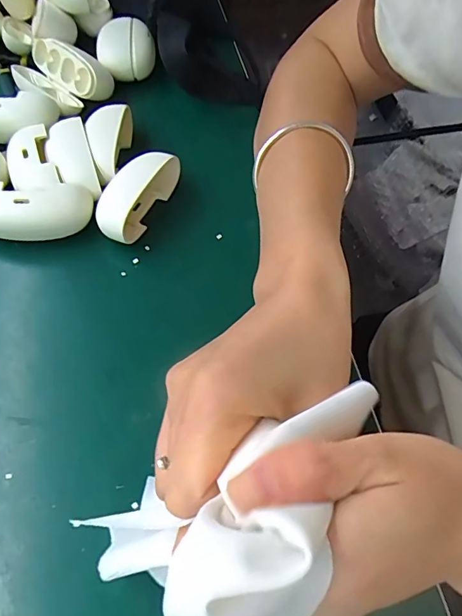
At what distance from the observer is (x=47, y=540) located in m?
0.185

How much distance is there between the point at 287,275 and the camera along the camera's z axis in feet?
0.655

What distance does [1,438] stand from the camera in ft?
0.674

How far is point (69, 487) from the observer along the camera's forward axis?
196 mm

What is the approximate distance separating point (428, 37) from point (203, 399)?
21.6 cm

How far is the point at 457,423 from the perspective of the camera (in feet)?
1.055

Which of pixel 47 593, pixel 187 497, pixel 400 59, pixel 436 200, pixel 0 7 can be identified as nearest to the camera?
pixel 187 497

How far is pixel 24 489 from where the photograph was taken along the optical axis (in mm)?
195

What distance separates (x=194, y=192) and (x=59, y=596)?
229mm

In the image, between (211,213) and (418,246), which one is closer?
(211,213)

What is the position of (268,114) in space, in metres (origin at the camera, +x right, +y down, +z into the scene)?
(0.025, -0.130, 0.297)

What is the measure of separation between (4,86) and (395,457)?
38.5 centimetres

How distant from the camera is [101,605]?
6.90 inches

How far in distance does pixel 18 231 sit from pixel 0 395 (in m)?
0.094

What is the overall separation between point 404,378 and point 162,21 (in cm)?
34.5

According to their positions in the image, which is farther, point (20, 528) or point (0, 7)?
point (0, 7)

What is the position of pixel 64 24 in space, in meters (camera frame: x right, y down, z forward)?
(-0.135, -0.230, 0.354)

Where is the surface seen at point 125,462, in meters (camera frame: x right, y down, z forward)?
(-0.048, 0.070, 0.203)

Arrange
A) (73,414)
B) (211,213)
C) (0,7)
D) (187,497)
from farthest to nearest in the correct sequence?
(0,7)
(211,213)
(73,414)
(187,497)

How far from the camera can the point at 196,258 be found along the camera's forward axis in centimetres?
26.9

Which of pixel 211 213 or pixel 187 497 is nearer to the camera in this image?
pixel 187 497

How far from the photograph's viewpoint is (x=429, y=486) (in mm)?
138

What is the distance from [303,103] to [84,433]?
0.229 m
